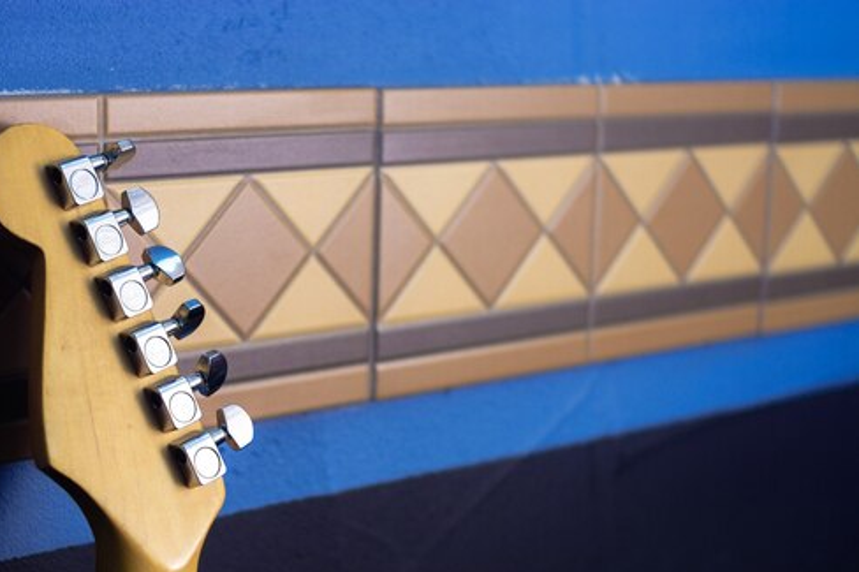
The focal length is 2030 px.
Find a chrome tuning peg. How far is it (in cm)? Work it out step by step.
Position in the image: (134, 280)
Endpoints: (108, 305), (180, 256)
Size in pixels = √((180 − 108)² + (305 − 256)²) = 87 px
Physical size ≈ 3.3 cm
Depth = focal length × physical size ÷ size in pixels = 2030 × 3.3 ÷ 87 = 77.0 cm
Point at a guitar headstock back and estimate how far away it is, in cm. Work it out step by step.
Position in the image: (97, 351)
Endpoints: (23, 125), (175, 565)
Size in pixels = √((175 − 23)² + (565 − 125)²) = 466 px
Physical size ≈ 17.5 cm
Depth = focal length × physical size ÷ size in pixels = 2030 × 17.5 ÷ 466 = 76.2 cm
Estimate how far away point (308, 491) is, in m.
0.935
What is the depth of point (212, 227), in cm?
86.9
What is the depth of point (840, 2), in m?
1.091
